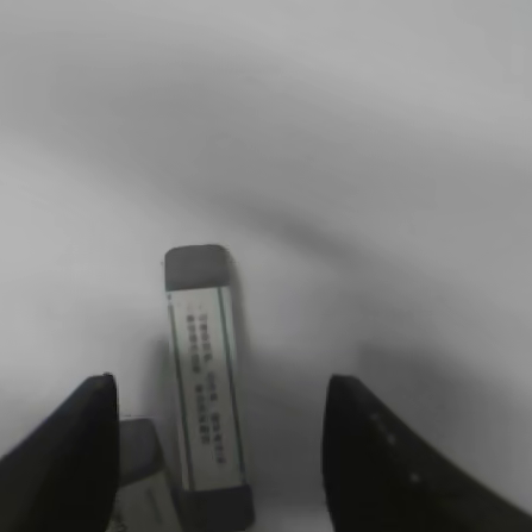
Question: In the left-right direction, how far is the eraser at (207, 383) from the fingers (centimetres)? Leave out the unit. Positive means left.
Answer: +0.2

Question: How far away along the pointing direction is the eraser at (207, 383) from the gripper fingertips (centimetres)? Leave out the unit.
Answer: 2.2

